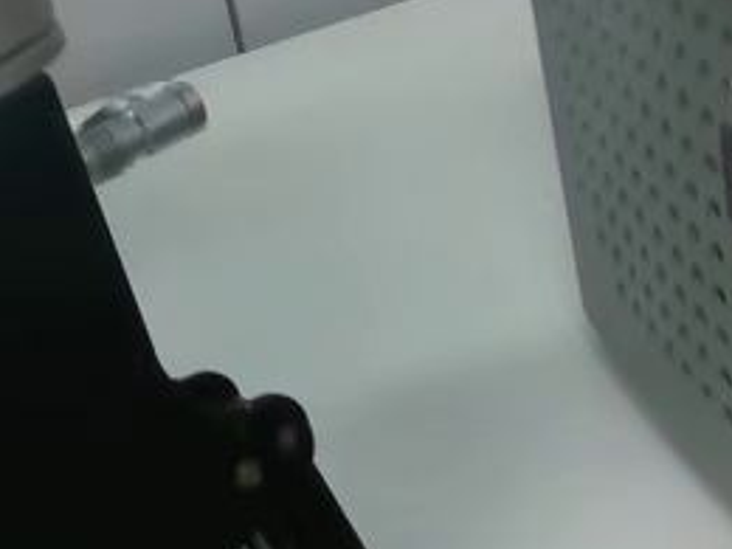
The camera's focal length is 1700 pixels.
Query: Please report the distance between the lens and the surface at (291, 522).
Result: It's roughly 31.4 cm from the lens.
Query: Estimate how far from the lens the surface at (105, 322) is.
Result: Roughly 26.9 cm from the viewpoint.
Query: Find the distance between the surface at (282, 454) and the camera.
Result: Approximately 30.7 cm.
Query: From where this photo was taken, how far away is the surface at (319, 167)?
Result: 60.2 cm, roughly.
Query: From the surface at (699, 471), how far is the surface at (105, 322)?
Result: Roughly 19.9 cm.
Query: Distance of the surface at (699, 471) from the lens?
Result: 42.2 cm from the camera.
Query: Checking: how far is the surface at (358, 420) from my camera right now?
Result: Around 46.6 cm.
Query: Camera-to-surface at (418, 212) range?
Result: 56.1 cm.
